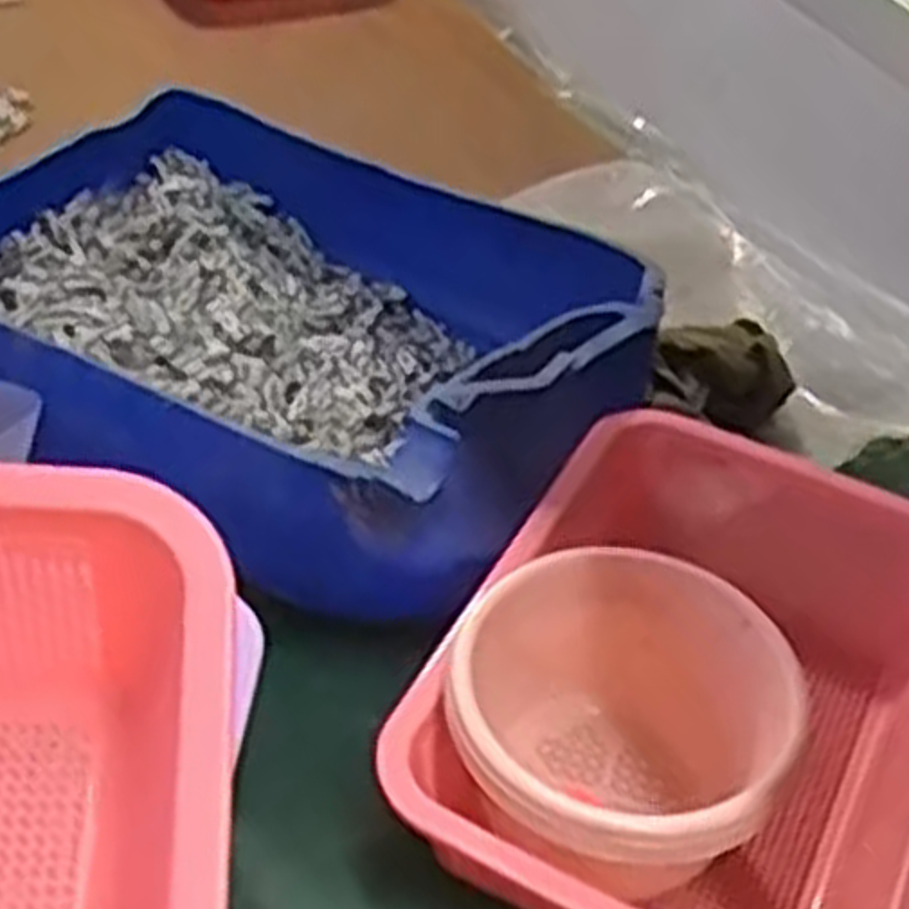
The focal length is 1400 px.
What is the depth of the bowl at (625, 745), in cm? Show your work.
Edge pixels: (443, 709), (810, 709)
Physical span: about 16.3 cm
Apparent span = 810 - 443 = 367 px
Depth = focal length * physical span / apparent span = 1400 * 16.3 / 367 = 62.2 cm
